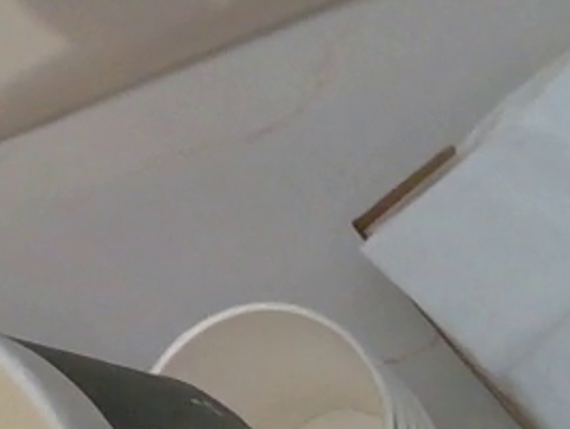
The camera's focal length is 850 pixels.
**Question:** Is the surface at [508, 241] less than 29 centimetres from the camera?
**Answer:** no

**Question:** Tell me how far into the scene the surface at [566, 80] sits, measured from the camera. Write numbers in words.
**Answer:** forty-four centimetres

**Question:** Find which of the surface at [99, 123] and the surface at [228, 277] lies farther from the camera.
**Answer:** the surface at [99, 123]

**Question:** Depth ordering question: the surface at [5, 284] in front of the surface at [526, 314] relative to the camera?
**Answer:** no

